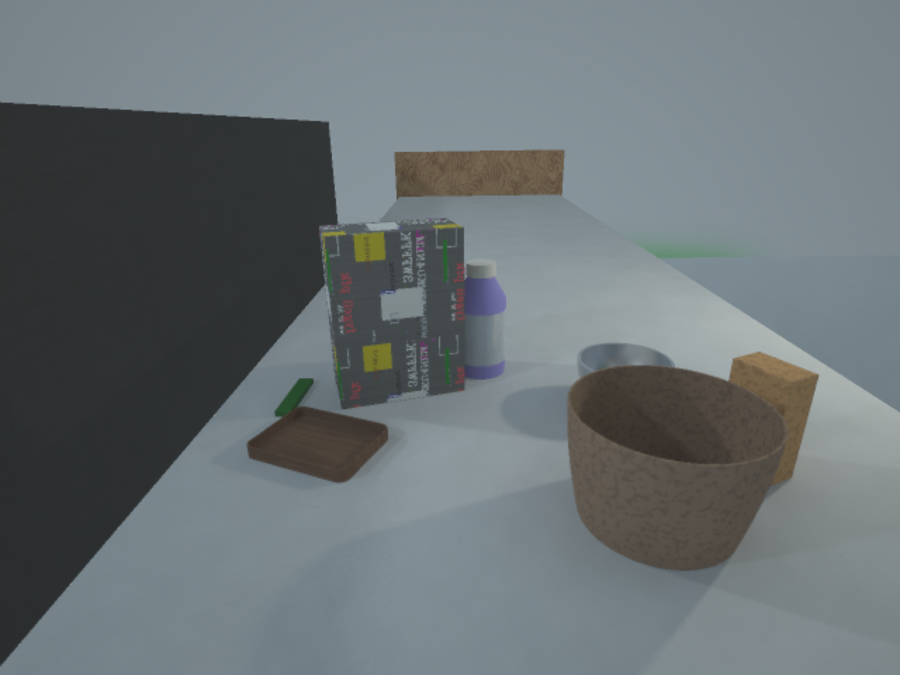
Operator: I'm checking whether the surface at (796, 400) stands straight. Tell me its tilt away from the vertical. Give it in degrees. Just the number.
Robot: 0
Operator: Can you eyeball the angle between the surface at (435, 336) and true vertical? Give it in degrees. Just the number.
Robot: 0
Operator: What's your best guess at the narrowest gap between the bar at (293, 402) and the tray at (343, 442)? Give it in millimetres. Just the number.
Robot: 7
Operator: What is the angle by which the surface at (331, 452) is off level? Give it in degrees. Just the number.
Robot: 0
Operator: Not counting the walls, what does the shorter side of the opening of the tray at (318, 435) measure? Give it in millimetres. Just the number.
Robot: 69
